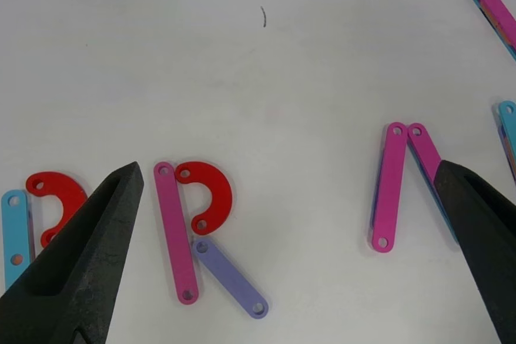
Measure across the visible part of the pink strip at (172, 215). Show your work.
Actual size ≈ 13.0 cm
Endpoints: (162, 161), (189, 303)
Size in pixels = sqrt((189 - 162)^2 + (303 - 161)^2) = 145 px
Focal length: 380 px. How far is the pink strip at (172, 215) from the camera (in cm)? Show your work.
Distance from the camera = focal length * actual size / size in pixels = 380 * 13.0 / 145 = 34.1 cm
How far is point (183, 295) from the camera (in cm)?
32.4
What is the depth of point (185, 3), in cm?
42.2
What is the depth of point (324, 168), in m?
0.373
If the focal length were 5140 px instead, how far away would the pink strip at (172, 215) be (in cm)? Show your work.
Distance from the camera = focal length * actual size / size in pixels = 5140 * 13.0 / 145 = 460.8 cm
